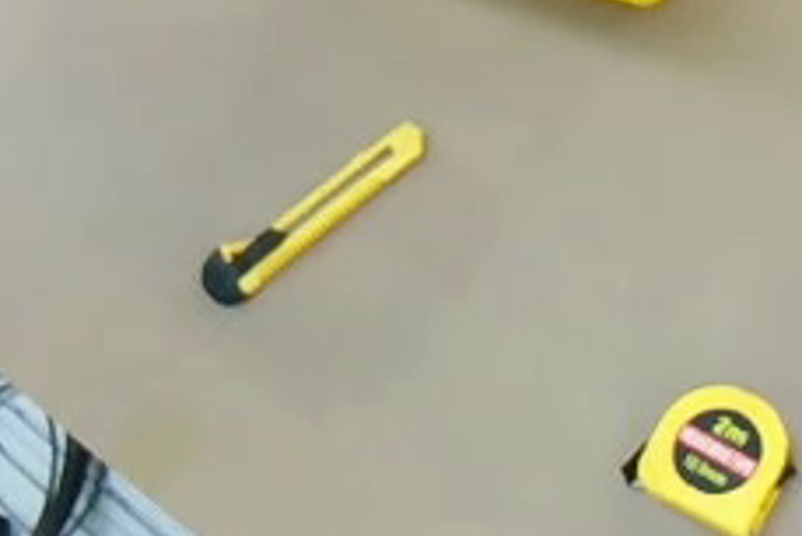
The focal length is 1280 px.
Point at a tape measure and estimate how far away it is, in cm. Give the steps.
Location: (716, 460)
Opposite edges: (660, 421), (779, 488)
Apparent size = √((779 − 660)² + (488 − 421)²) = 137 px
True size ≈ 6.0 cm
Depth = focal length × true size / apparent size = 1280 × 6.0 / 137 = 56.1 cm
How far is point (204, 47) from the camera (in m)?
0.762
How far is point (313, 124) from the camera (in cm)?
70.7
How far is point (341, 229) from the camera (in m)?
0.672
